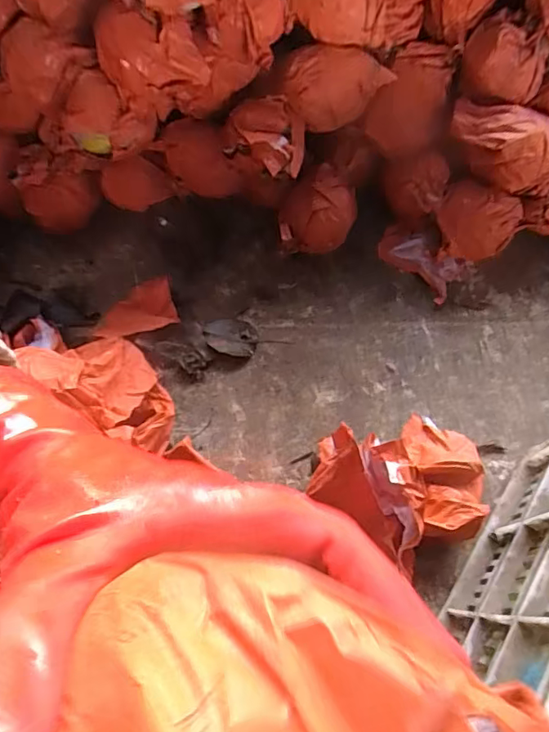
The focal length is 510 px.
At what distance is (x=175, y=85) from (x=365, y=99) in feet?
0.652

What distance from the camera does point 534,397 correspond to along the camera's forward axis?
55.1cm

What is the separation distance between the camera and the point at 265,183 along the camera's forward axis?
619 mm

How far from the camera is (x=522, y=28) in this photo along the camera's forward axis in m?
0.521

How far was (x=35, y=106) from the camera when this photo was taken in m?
0.603

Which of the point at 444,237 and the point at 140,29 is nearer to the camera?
the point at 140,29

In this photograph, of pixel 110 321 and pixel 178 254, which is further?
pixel 178 254

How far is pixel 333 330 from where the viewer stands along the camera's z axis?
60.4 centimetres

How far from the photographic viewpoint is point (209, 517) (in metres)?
0.141

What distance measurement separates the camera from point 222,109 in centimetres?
59.4

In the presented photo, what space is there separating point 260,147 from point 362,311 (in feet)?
0.700

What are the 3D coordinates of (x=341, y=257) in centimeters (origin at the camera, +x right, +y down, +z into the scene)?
(8.7, -13.7, 64.9)

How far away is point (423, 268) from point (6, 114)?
0.527 m

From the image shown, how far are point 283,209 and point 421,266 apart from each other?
18.2 cm

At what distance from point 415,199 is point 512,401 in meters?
0.264

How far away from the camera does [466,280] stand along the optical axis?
2.029 feet

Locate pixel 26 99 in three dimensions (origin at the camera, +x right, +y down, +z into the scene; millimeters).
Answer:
(-277, -298, 601)

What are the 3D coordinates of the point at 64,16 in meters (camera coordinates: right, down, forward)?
(-0.213, -0.355, 0.549)

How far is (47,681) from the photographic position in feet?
0.323

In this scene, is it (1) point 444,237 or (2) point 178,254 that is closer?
(1) point 444,237

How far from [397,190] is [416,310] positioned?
143 millimetres
